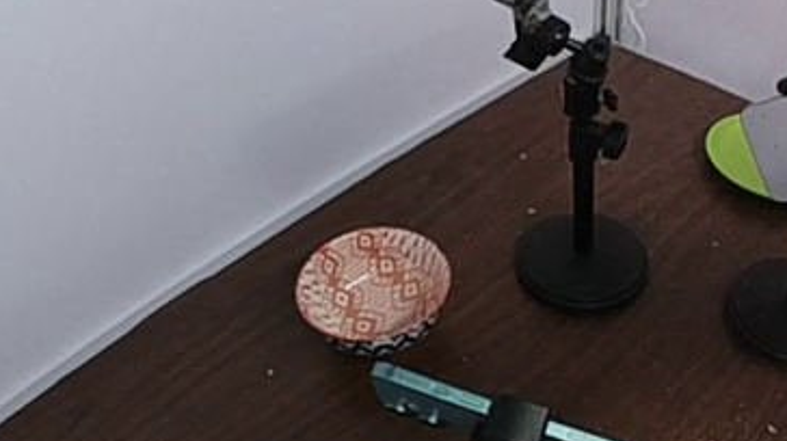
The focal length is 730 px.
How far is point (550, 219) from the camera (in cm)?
64.0
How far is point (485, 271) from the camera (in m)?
0.624
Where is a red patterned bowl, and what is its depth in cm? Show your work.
Position in the image: (375, 288)
Endpoints: (295, 290), (448, 290)
Size in the image = 448 - 295 = 153 px
Physical size ~ 11.8 cm
Depth = focal length * physical size / size in the image = 730 * 11.8 / 153 = 56.3 cm
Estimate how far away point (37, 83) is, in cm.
47.4
